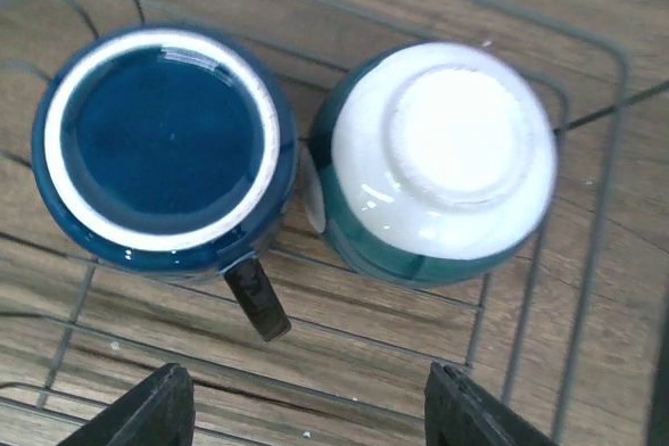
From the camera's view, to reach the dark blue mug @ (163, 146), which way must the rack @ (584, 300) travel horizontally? left
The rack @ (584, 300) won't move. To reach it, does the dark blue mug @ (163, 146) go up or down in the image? down
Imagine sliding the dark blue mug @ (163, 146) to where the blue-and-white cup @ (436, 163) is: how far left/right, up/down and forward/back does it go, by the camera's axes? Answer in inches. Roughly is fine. right: 4; down: 0; forward: 1
